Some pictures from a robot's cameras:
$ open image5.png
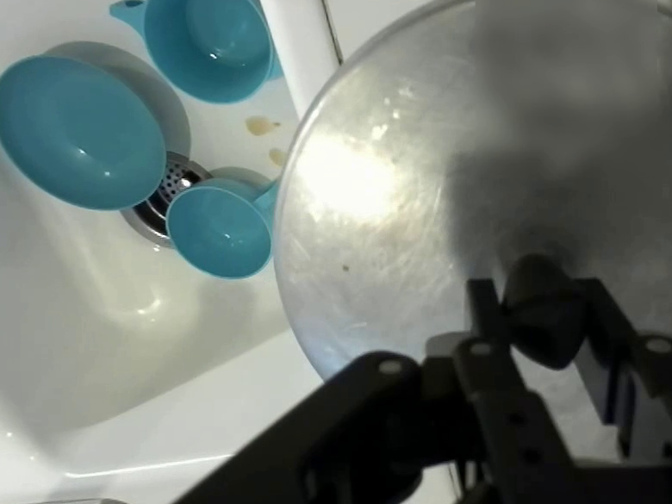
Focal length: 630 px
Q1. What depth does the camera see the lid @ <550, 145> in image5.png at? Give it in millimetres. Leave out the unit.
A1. 157

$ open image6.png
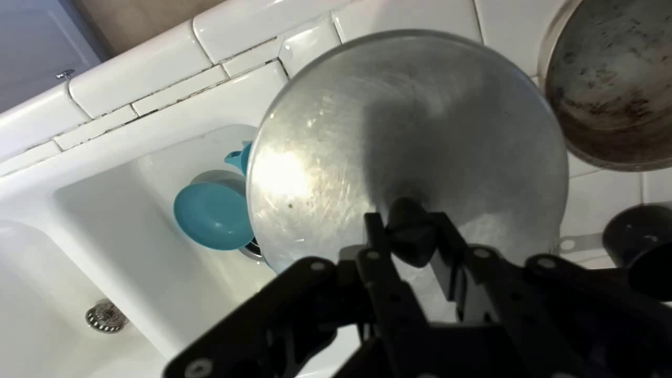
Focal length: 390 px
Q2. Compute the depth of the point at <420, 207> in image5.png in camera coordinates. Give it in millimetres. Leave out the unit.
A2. 170

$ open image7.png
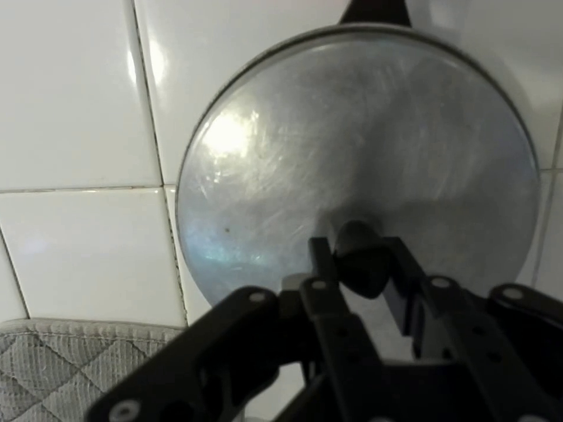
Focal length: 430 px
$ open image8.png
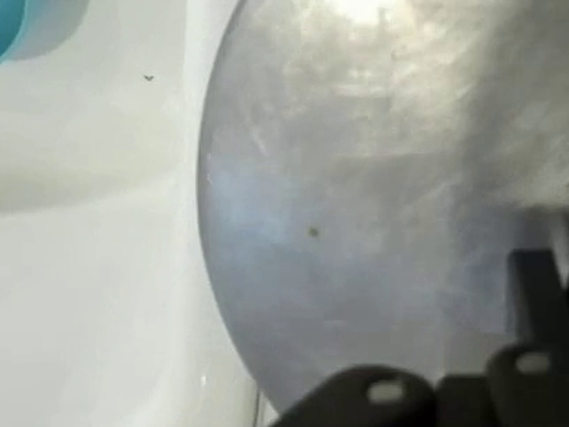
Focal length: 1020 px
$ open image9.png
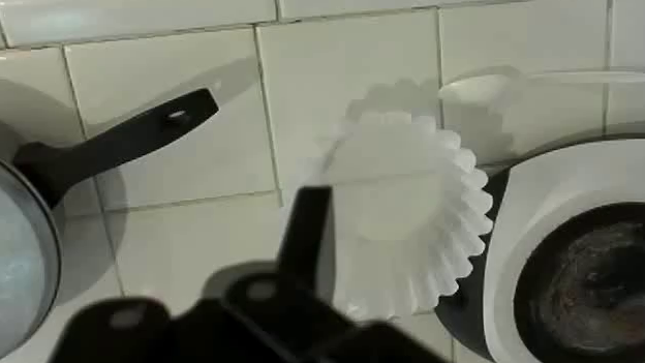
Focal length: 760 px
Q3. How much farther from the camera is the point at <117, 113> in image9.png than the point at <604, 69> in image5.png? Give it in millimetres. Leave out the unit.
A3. 328

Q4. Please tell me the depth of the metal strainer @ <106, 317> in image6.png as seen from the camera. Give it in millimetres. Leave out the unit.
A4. 833

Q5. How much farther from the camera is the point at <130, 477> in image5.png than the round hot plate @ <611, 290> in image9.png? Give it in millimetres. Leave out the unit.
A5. 103

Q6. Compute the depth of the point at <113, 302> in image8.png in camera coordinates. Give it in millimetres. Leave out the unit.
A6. 460

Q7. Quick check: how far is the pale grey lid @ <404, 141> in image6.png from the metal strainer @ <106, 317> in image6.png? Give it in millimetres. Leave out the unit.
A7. 901

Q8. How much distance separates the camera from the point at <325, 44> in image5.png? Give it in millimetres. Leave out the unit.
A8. 324

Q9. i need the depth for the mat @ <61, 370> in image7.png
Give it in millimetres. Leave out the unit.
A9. 304

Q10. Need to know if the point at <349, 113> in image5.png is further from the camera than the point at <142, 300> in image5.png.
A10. No.

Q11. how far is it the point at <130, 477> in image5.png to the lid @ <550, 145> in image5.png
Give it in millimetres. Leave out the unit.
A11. 552

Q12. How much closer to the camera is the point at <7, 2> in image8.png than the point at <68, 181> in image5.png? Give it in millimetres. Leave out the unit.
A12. 117

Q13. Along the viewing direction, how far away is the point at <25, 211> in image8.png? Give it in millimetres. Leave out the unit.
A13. 518

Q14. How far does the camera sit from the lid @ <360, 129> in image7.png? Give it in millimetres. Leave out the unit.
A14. 162

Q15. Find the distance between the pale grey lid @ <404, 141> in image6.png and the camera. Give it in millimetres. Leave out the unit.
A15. 167

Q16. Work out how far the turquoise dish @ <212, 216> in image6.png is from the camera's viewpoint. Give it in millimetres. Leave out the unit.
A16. 665

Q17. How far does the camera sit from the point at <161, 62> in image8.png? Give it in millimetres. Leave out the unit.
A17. 500

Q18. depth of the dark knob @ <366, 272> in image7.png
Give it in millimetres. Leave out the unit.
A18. 149

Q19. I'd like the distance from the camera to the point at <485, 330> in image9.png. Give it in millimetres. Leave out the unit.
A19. 500

